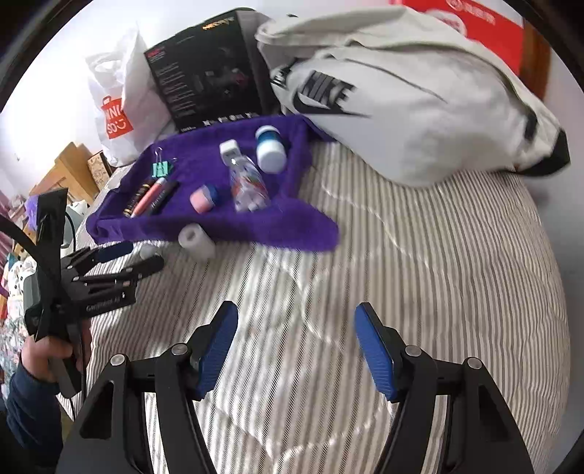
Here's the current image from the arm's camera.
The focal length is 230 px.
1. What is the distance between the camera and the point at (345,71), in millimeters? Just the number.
192
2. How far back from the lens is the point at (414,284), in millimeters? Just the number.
178
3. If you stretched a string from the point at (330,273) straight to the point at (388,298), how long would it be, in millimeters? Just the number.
56
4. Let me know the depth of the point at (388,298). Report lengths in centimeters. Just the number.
17.7
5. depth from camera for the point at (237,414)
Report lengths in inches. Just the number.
5.5
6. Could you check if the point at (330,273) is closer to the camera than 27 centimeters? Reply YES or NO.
YES
